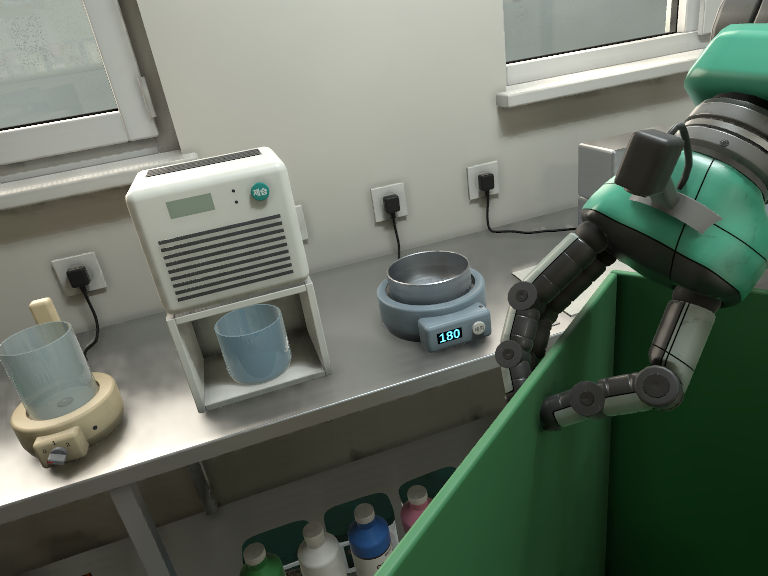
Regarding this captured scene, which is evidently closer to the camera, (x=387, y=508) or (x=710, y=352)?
(x=710, y=352)

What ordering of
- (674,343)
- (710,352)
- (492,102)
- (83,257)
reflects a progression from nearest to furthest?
1. (674,343)
2. (710,352)
3. (83,257)
4. (492,102)

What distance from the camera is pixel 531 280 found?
31.1 cm

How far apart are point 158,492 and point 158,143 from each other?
881mm

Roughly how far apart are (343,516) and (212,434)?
1.740ft

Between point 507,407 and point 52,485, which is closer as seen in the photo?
point 507,407

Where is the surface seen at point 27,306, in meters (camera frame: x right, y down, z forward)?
(-0.756, 0.039, 1.166)

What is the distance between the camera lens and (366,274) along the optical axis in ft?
4.191

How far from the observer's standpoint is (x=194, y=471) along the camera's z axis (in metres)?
1.391

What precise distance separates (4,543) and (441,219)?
1.341m

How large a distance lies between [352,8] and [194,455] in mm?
920

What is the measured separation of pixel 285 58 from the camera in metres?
1.142

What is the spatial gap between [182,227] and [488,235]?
2.740 feet

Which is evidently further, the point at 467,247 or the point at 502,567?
the point at 467,247

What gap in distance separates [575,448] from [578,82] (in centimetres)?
115.3

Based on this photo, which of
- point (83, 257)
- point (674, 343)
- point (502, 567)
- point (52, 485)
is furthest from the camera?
point (83, 257)

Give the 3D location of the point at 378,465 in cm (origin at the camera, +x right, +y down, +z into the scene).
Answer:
(-1.5, 49.4, 152.9)

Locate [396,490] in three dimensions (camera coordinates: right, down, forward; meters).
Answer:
(0.033, 0.529, 1.437)

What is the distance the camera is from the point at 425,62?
1.232m

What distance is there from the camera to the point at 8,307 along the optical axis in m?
1.155

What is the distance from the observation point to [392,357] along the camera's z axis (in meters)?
0.938

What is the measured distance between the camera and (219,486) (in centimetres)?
147.7

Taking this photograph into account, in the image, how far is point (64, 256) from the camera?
1152mm
